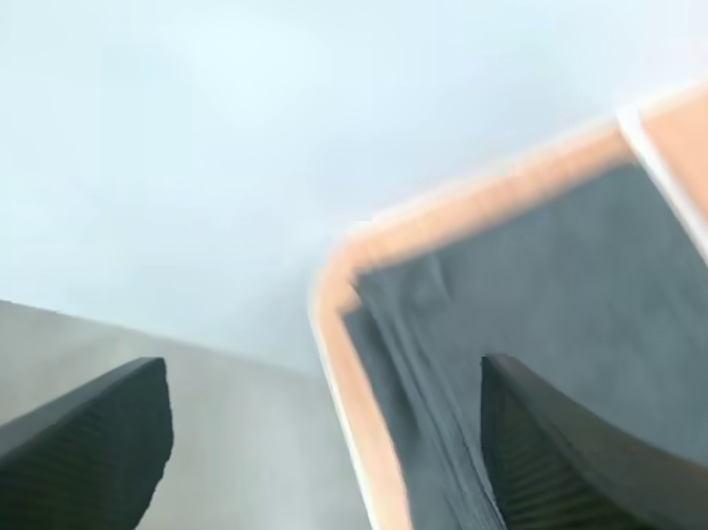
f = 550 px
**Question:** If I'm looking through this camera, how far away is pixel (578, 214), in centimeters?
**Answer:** ~31.3 centimeters

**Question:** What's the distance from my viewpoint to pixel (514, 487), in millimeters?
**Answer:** ~93 millimeters

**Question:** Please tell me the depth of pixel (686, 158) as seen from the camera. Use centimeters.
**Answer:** ~30.6 centimeters

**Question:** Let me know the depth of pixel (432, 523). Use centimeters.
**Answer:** ~28.9 centimeters

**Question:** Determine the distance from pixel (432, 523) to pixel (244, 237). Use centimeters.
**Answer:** ~17.9 centimeters

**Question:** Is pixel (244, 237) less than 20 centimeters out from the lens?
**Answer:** No

